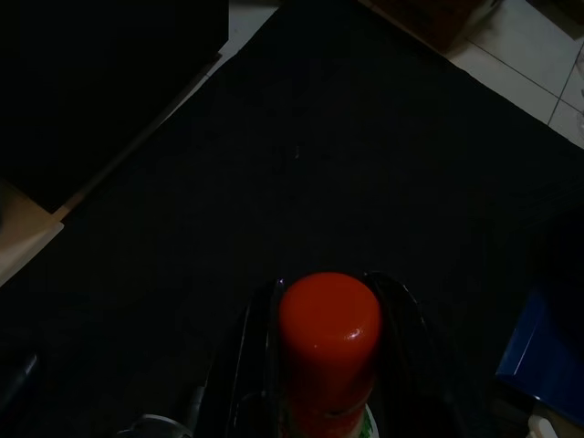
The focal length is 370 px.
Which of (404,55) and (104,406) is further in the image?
(404,55)

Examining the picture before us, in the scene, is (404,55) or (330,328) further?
(404,55)

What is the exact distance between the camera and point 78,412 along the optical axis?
1.112 ft

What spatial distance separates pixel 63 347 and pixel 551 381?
0.533 metres

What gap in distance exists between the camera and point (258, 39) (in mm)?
516

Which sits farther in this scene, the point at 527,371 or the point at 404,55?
the point at 404,55

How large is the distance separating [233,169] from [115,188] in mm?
134

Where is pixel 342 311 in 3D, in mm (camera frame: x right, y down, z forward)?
(11, 21, 80)

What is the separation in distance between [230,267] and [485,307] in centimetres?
30.9

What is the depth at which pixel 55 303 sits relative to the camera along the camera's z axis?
36.7 cm

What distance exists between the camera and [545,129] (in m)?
0.576

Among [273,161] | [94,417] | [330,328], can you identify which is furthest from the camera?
[273,161]

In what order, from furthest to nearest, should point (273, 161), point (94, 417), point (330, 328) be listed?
point (273, 161) > point (94, 417) > point (330, 328)

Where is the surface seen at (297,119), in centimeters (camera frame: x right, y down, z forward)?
(0.9, -12.4, 48.4)

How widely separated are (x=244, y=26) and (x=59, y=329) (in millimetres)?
444

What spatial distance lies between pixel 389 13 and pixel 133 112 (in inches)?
16.36

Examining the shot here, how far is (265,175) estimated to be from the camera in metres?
0.450

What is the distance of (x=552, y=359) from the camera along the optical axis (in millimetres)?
436

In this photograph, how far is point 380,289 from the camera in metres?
0.086

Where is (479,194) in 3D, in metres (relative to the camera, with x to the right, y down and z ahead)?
(0.256, -0.027, 0.497)

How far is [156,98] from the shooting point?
1.384 feet

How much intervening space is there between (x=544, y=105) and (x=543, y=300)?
1.067 ft

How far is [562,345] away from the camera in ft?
1.456
